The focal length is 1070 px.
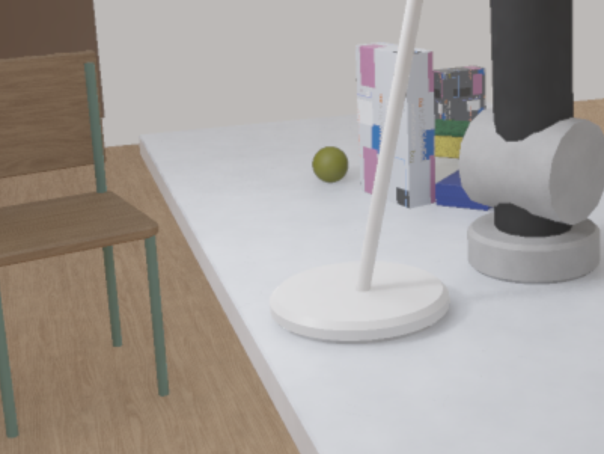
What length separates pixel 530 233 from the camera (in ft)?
2.962

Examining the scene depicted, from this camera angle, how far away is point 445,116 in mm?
1448

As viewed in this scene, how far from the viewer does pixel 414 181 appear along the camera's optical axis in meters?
1.120

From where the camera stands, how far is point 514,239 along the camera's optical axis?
35.52 inches

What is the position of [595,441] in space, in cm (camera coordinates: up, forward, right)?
(-13.0, 63.9, 17.8)

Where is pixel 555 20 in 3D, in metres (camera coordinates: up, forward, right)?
(0.168, 0.846, 0.205)

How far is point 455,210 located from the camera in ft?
3.648

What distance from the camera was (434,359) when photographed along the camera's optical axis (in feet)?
2.508

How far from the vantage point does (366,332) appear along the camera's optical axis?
0.791m

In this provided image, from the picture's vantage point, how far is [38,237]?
264.9cm

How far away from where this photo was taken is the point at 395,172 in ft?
3.724

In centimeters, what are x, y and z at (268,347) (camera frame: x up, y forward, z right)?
(-8.9, 80.4, -2.4)
